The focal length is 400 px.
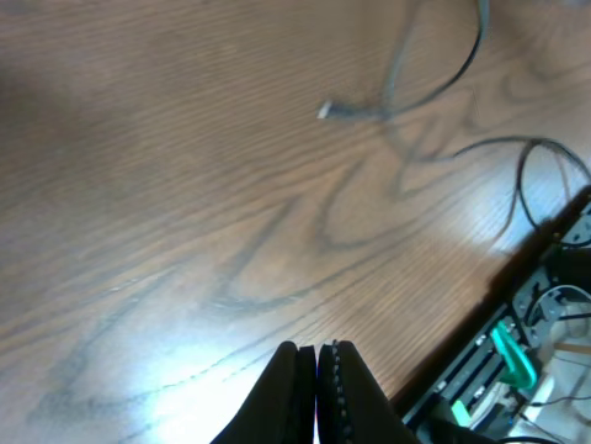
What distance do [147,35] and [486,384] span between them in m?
0.43

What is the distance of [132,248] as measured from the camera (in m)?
0.27

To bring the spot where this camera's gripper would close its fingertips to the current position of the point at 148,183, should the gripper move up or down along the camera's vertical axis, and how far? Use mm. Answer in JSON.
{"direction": "up", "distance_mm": 60}

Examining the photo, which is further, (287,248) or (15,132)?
(287,248)

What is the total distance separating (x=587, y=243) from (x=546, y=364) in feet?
5.77

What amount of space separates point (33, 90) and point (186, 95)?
0.09 m

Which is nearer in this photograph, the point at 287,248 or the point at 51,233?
the point at 51,233

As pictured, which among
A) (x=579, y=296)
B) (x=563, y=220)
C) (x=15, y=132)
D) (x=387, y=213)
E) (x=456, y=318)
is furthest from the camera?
(x=563, y=220)

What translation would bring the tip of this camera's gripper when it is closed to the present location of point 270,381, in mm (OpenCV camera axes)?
(-9, -5, -22)

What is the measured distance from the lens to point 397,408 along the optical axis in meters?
0.35

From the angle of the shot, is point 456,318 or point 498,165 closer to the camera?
point 456,318

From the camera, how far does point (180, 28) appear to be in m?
0.30

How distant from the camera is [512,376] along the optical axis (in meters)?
0.40

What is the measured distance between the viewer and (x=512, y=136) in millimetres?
483

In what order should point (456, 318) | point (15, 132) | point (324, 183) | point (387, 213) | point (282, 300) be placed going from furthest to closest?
point (456, 318) > point (387, 213) > point (324, 183) > point (282, 300) > point (15, 132)

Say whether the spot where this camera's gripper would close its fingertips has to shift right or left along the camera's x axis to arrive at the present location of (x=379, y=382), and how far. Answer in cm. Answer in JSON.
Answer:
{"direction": "right", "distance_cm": 7.1}

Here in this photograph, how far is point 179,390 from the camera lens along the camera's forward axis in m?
0.27

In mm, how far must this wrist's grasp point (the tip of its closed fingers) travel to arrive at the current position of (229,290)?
206

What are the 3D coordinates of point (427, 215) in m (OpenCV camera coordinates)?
(0.134, -0.007, 0.398)

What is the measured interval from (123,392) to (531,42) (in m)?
0.62

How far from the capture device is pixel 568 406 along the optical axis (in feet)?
6.26

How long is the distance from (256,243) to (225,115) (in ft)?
0.33

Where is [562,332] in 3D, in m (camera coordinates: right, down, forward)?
(1.357, 0.562, 1.943)

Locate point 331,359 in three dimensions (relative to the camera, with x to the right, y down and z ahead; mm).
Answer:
(8, 29, 83)

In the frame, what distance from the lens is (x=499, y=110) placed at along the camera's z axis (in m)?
0.47

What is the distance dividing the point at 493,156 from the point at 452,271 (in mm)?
156

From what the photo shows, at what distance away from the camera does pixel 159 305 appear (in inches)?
10.66
